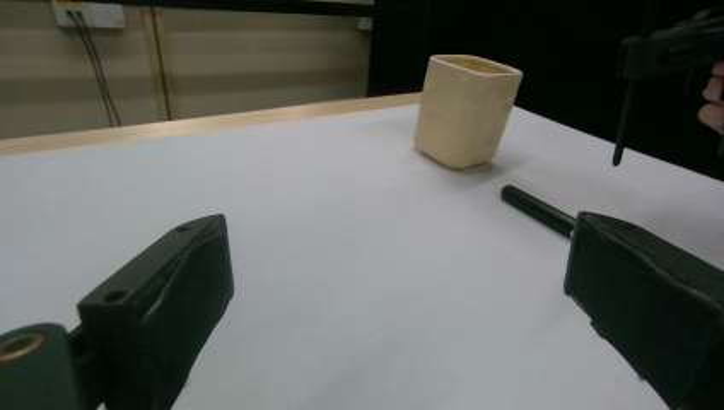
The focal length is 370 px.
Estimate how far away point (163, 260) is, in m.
0.070
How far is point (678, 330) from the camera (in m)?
0.065
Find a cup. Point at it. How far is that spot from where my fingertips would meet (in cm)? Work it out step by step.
Where the fingertips would meet: at (393, 230), depth ≈ 11.4 cm
Cup: at (472, 82), depth ≈ 36.1 cm
Ahead = object depth - fingertip depth = 36.1 - 11.4 = 24.7 cm
Right of the fingertips ≈ 9.7 cm
Down from the fingertips ≈ -12.7 cm
Distance = √(ahead² + right² + down²) = √(24.7² + 9.7² + (-12.7)²) = 29.4 cm
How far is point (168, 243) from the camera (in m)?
0.077
